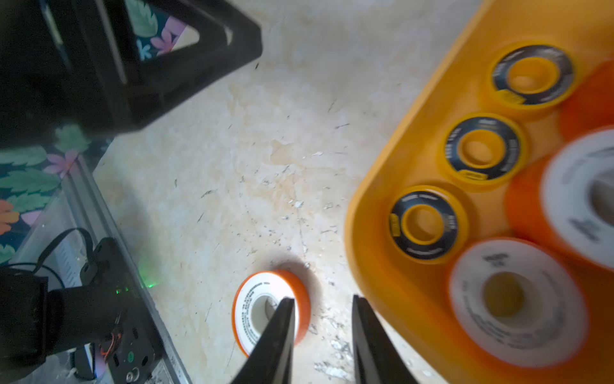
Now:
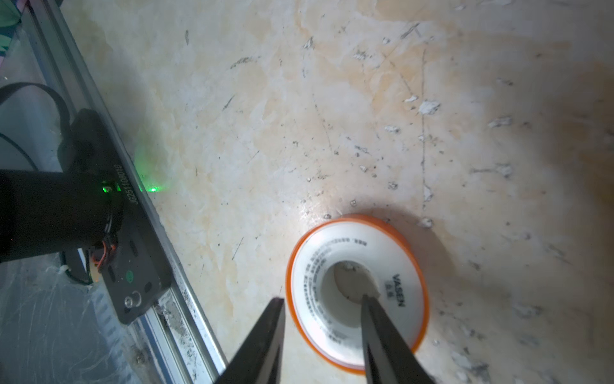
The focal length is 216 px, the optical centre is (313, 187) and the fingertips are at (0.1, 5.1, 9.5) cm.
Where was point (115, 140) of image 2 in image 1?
[125, 255]
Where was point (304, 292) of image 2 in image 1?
[242, 322]
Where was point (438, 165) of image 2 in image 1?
[307, 232]
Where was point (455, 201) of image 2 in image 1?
[317, 250]
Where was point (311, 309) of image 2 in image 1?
[247, 332]
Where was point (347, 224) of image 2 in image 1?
[259, 275]
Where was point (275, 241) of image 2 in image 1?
[231, 299]
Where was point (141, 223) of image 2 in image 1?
[142, 311]
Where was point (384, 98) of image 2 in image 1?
[279, 202]
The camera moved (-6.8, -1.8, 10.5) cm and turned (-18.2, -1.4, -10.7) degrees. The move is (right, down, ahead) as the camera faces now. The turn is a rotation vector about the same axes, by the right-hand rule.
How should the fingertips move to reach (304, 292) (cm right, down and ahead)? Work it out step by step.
In image 1: (242, 322)
Lens distortion: small, but non-square pixels can throw off triangulation
Estimated depth ≈ 11.0 cm
Right of the camera ≈ -0.5 cm
Down from the camera ≈ 5.0 cm
From the fingertips = (right, down, depth) − fingertips = (-0.5, 5.0, 11.0) − (0.1, 5.1, 9.5) = (-0.6, -0.1, 1.5) cm
Would the fingertips close on that exact spot? maybe
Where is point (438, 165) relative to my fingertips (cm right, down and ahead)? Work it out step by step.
In image 1: (307, 232)
Lens distortion: small
With the camera's turn undone = (307, 232) rotated by (18.2, 1.4, 10.7) degrees = (311, 162)
Disparity in x = 311 − 438 = -127 px
Pixels from centre = 311 − 313 = -2 px
Depth = (focal length × move right − pixels from centre × move ahead) / disparity = (216 × (-6.8) − (-2) × 10.5) / (-127) = (-1468.8 − (-21)) / (-127) = -1447.8 / (-127) = 11.4 cm
Right of the camera = (x − centre x) × depth / focal length = (438 − 313) × 11.4 / 216 = 6.6 cm
Down from the camera = (y − centre y) × depth / focal length = (165 − 187) × 11.4 / 216 = -1.2 cm
From the fingertips = (right, down, depth) − fingertips = (6.6, -1.2, 11.4) − (0.1, 5.1, 9.5) = (6.5, -6.3, 1.9) cm
Would the fingertips close on that exact spot? no
